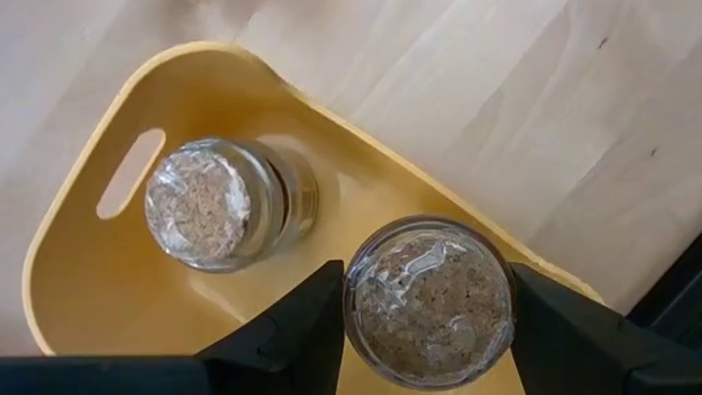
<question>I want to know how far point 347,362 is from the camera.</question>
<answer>Approx. 17.1 cm</answer>
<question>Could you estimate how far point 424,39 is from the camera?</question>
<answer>Approx. 16.5 cm</answer>
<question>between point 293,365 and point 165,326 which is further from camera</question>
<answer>Point 165,326</answer>
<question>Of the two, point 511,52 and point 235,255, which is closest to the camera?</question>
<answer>Point 235,255</answer>
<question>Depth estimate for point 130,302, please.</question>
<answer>Approx. 15.3 cm</answer>
